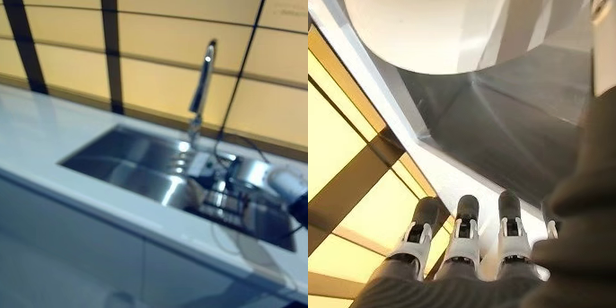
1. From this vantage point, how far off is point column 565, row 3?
About 14.0 cm.
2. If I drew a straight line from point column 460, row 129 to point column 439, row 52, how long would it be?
About 48.8 cm.
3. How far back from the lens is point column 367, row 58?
About 48.0 cm.
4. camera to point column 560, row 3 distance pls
About 14.0 cm.
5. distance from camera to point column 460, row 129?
About 65.0 cm.
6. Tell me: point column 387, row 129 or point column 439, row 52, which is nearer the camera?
Point column 439, row 52.
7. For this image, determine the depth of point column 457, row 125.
About 65.9 cm.
